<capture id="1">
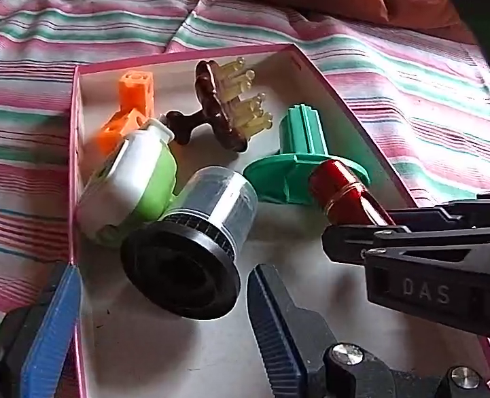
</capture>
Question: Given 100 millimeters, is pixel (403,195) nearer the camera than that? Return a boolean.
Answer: false

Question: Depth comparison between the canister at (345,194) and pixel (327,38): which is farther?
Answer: pixel (327,38)

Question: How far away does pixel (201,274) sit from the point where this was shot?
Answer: 185 millimeters

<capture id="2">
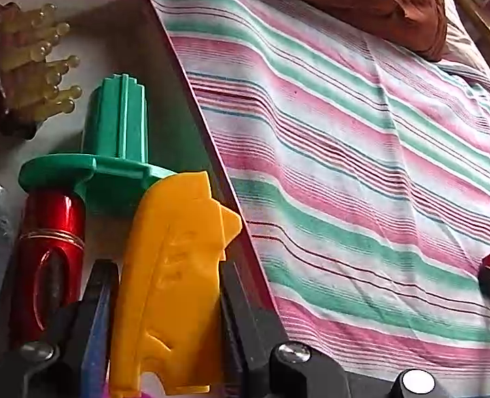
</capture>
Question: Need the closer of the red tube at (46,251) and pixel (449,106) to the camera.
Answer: the red tube at (46,251)

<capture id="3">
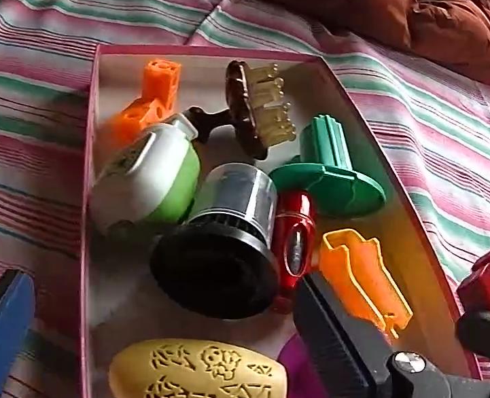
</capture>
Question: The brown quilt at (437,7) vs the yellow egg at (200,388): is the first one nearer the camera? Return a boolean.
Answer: false

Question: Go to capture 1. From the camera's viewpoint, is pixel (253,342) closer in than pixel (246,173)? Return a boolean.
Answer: true

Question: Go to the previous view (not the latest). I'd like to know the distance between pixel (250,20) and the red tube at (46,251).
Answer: 259 millimeters

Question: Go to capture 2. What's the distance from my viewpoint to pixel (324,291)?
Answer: 227 millimeters

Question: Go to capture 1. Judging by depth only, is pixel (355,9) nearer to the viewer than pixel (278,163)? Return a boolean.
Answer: false

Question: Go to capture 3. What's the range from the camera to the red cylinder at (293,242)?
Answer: 218 millimeters

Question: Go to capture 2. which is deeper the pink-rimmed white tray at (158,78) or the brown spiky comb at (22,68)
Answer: the pink-rimmed white tray

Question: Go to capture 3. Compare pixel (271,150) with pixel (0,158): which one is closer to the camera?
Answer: pixel (0,158)

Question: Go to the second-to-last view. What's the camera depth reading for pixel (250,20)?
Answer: 321 millimeters

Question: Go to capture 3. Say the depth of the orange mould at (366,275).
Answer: 207 millimeters

